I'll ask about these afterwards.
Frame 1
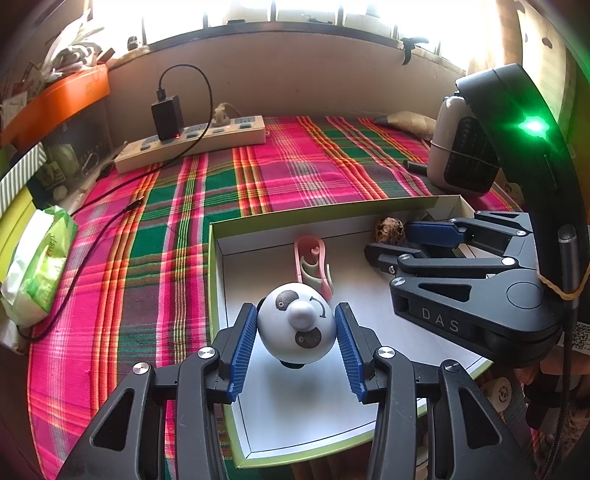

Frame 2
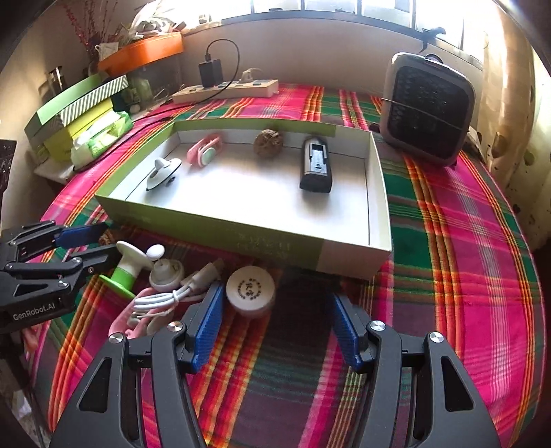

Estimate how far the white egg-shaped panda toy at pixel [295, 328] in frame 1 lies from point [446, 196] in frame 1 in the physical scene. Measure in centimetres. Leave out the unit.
19.2
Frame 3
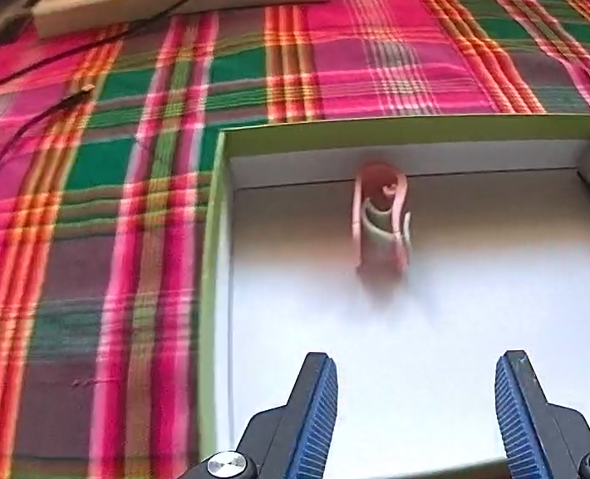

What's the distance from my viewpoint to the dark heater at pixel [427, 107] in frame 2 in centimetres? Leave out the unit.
16.3
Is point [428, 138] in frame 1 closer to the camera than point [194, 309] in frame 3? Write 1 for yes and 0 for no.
0
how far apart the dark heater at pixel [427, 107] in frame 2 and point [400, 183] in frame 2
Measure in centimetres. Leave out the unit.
10.4
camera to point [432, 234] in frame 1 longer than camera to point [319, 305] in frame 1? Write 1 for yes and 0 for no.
1
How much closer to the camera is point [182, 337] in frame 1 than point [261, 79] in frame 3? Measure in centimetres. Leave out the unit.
16.8
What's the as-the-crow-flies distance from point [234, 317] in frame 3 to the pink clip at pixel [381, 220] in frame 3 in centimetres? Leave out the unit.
6.9
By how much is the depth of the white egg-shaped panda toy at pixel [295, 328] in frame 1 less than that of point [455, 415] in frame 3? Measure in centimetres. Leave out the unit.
5.6
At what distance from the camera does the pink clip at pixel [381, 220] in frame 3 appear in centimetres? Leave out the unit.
20.3
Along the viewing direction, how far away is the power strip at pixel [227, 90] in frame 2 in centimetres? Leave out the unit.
37.1
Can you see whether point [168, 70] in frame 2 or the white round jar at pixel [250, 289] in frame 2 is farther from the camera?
point [168, 70] in frame 2
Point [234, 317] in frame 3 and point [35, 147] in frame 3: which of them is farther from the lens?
point [35, 147] in frame 3
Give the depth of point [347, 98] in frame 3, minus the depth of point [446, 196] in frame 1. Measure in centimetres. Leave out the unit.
9.5
